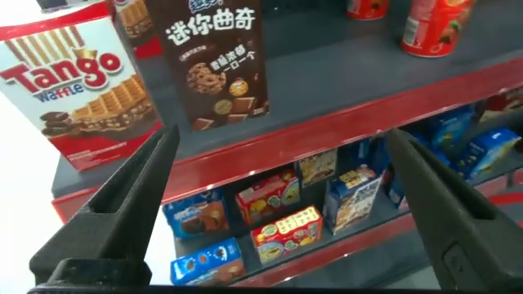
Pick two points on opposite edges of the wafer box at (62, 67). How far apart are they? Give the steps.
Physical span ≈ 14.2 cm
Edges: (39, 15), (106, 162)
Span in pixels = √((106 − 39)² + (162 − 15)²) = 162 px
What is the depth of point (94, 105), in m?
0.226
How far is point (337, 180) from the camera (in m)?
0.569
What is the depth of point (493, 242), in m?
0.071
